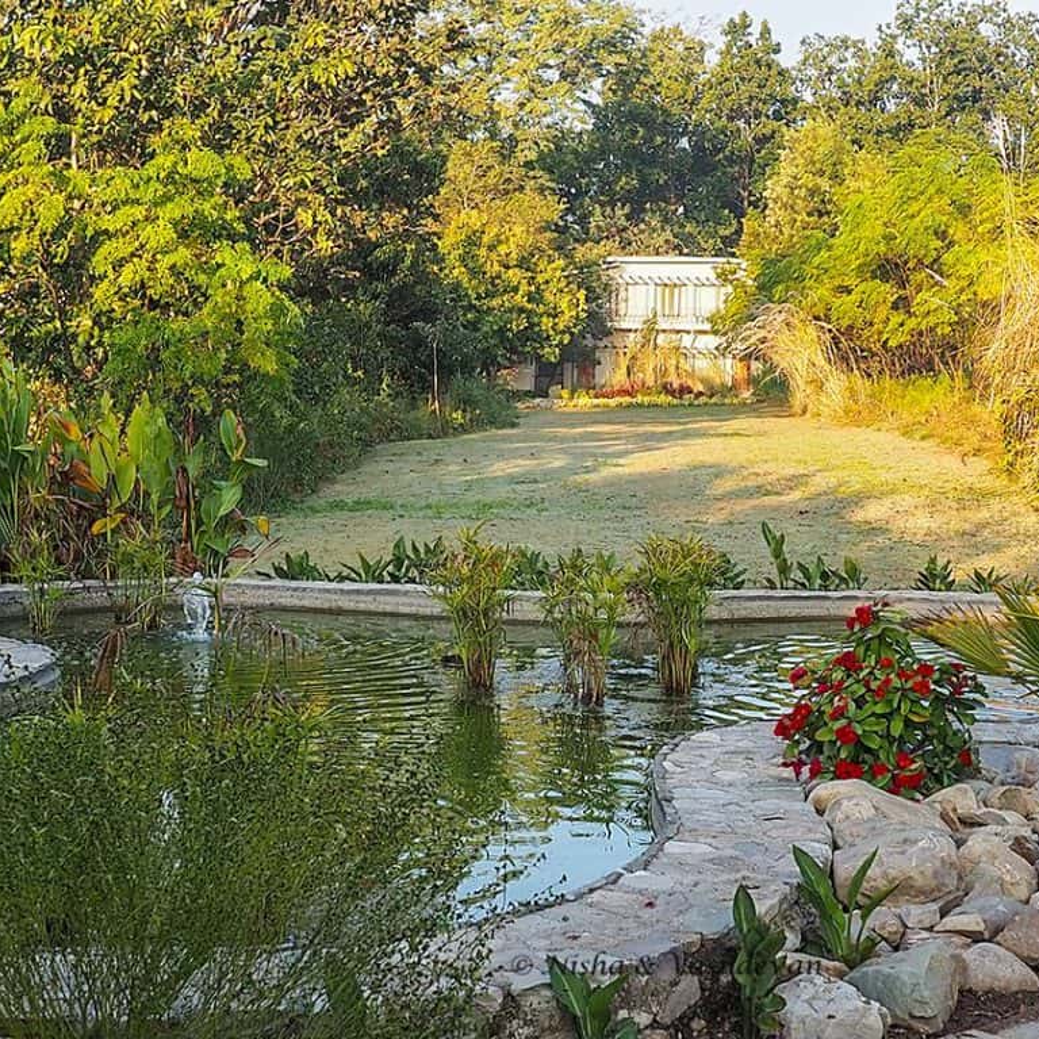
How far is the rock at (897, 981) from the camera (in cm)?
357.8
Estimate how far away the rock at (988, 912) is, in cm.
401.6
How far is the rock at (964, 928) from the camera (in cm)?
398.0
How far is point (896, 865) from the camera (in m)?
4.184
